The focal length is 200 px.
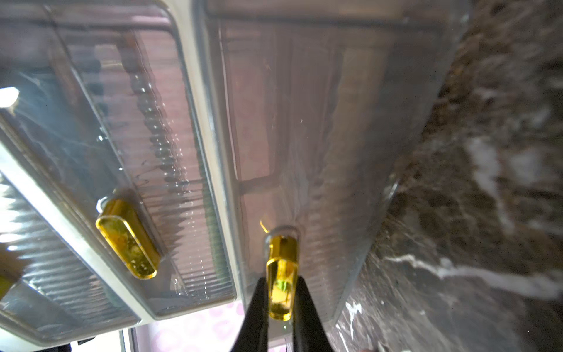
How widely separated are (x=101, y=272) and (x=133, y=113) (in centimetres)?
10.0

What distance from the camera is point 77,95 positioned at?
0.063m

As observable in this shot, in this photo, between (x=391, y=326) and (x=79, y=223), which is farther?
(x=391, y=326)

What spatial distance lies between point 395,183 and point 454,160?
0.025m

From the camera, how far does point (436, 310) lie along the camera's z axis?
0.085m

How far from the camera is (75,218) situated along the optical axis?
89 millimetres

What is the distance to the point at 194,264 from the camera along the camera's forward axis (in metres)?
0.122

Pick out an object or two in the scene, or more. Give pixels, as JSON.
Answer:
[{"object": "bottom drawer", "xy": [320, 152]}]

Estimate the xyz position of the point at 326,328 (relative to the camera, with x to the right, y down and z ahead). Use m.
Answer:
(0.045, 0.133, 0.185)

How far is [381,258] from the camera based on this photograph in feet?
0.381

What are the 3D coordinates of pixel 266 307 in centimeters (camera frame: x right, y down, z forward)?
(-0.5, 4.6, 7.4)

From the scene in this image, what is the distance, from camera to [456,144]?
0.069m

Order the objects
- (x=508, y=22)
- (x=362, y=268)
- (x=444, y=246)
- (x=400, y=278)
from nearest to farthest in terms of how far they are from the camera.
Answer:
(x=508, y=22), (x=444, y=246), (x=400, y=278), (x=362, y=268)

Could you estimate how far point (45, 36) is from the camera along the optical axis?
2.14 inches

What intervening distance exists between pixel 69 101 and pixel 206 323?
62.7 centimetres

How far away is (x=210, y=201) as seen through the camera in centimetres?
9.7

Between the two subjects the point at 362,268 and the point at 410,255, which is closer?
the point at 410,255

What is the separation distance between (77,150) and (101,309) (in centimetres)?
12.4
